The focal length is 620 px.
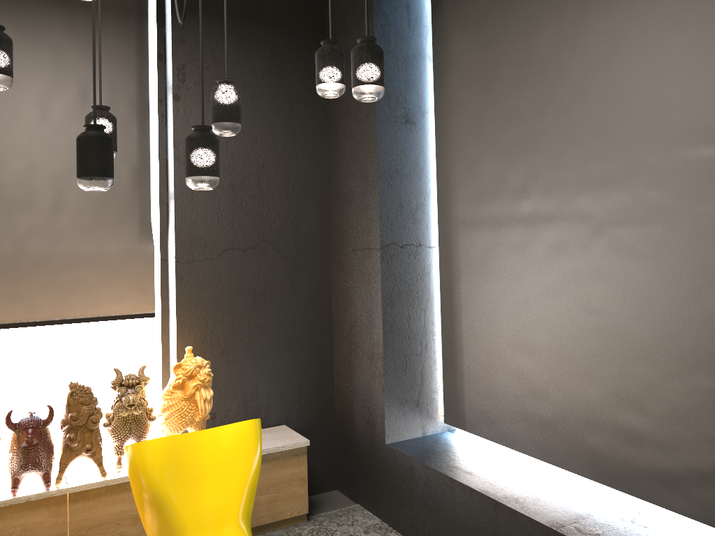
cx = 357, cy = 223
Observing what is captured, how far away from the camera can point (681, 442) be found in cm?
259

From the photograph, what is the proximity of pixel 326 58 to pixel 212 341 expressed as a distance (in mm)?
2224

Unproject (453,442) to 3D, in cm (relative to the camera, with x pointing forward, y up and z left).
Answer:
(382, -136, -59)

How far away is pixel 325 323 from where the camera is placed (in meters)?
4.41

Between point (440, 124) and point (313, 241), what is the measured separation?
1.22m

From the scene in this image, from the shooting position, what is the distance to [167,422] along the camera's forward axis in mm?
3465

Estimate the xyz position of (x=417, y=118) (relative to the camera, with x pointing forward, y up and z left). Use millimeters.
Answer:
(4056, 690, -397)

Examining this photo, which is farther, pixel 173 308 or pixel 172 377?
pixel 173 308

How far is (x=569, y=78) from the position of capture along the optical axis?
3.10 metres

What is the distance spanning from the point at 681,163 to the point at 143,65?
327 cm

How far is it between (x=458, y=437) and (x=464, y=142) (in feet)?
6.12

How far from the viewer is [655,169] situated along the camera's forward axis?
2687mm

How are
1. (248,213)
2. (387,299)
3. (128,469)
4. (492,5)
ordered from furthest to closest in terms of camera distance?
(248,213) > (387,299) > (492,5) > (128,469)

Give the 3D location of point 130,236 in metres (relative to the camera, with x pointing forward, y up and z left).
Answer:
(4.00, -0.08, 1.47)

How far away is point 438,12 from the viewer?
13.3 ft

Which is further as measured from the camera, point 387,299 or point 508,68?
point 387,299

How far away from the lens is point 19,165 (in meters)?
3.71

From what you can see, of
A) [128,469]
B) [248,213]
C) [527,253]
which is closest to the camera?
[128,469]

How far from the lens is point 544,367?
10.7ft

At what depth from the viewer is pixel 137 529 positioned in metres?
3.37

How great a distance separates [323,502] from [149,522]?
5.52 feet

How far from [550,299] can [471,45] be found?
160 cm

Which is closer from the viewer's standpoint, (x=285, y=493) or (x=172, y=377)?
(x=172, y=377)
